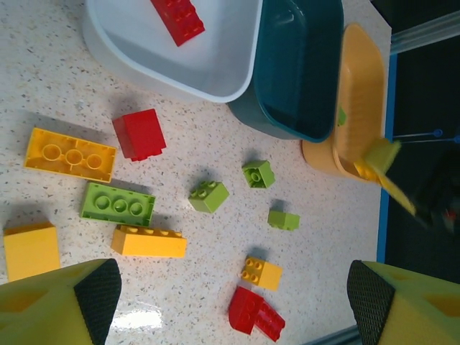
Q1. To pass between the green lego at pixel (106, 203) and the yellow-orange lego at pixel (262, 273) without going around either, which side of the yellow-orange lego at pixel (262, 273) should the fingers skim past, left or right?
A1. left

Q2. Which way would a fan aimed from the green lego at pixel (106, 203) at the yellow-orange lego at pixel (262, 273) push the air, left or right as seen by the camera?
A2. right

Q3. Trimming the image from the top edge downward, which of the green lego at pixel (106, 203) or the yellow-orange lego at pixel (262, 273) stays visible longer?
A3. the yellow-orange lego

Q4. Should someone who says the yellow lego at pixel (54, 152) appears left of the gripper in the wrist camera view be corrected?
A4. no

